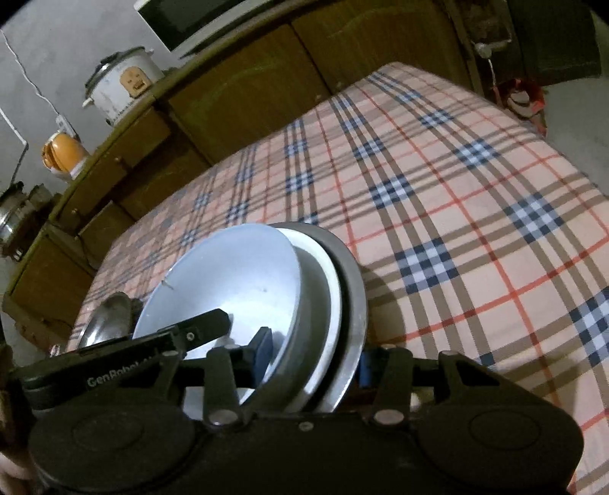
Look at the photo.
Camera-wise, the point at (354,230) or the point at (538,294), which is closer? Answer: The point at (538,294)
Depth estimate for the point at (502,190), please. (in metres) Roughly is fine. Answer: Around 0.19 m
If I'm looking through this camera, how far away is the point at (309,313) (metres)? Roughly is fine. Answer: Around 0.11 m
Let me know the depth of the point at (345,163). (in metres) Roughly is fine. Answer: Around 0.34 m
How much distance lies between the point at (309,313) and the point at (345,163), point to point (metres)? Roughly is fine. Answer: Around 0.27 m
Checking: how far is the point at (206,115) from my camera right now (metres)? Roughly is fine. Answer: Around 0.63 m
